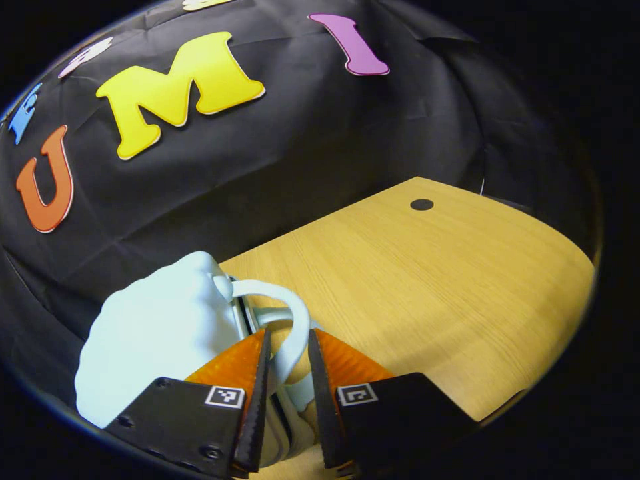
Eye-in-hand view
What's the distance from my viewpoint to the wooden table located at column 432, row 280? Use mm. Roughly is fine.
=> 261
Can you see whether pixel column 124, row 242 or pixel column 341, row 369 is farther from the camera?
=> pixel column 124, row 242
Tell me how far into the scene pixel column 441, row 134 sits, measured from the camera. Use mm. Roughly is fine.
=> 514
